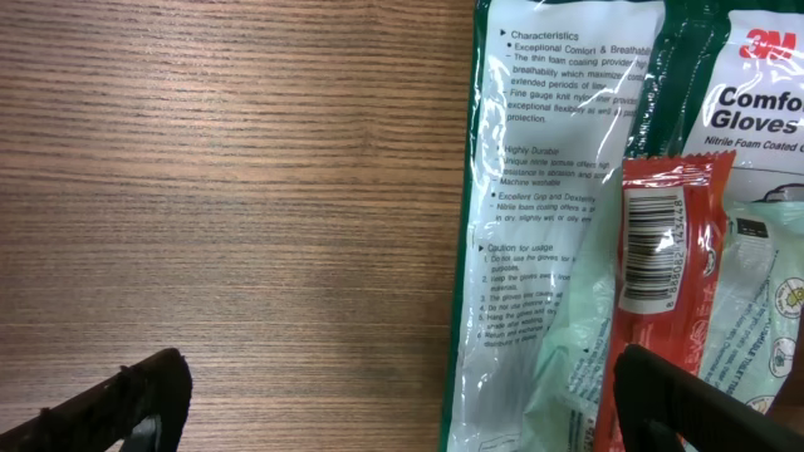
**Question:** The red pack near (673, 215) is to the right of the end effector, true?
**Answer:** yes

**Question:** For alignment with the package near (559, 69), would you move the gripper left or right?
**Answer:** right

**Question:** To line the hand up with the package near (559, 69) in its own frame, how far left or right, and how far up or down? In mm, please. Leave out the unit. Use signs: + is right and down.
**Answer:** [48, -61]

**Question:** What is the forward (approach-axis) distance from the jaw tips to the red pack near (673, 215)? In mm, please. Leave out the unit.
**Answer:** 19

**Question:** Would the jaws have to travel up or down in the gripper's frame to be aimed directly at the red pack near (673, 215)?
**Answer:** up

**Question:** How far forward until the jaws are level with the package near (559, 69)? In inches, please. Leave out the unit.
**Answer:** 2.4

